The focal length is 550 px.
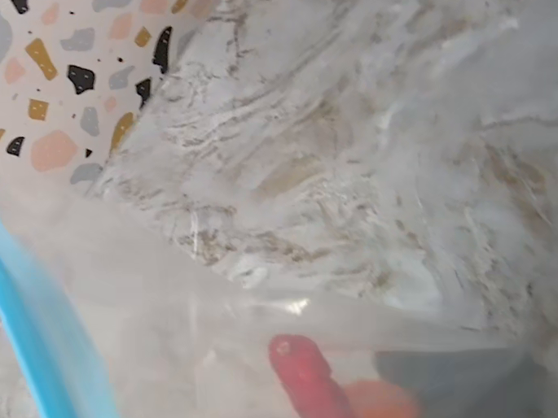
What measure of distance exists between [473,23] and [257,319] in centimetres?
27.3

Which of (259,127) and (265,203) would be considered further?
(259,127)

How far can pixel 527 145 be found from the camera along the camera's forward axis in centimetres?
44.0

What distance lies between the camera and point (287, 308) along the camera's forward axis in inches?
18.23

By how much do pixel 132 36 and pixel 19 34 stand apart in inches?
5.69

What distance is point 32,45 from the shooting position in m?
0.574

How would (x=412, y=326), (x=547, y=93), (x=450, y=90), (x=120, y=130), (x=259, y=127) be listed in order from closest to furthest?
(x=412, y=326) → (x=547, y=93) → (x=450, y=90) → (x=259, y=127) → (x=120, y=130)

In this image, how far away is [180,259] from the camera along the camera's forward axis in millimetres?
526

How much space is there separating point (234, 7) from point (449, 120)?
0.908 feet

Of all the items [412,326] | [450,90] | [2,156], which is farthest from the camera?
[2,156]

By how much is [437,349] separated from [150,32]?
47.0 centimetres

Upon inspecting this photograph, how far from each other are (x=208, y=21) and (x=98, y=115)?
6.77 inches

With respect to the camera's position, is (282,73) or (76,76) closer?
(282,73)

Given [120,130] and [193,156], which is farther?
[120,130]

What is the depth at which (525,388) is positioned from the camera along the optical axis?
15.12 inches

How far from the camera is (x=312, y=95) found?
1.758 feet

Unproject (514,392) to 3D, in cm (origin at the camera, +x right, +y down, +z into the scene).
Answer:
(13.0, 10.3, 38.5)

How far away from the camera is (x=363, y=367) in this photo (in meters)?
0.421

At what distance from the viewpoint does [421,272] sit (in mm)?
435

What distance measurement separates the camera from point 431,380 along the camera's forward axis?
0.403m

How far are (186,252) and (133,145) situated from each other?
16.2 cm

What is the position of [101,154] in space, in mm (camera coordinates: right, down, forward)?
(-233, -69, 694)

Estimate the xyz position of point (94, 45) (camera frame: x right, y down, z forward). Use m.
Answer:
(-0.219, -0.185, 0.627)
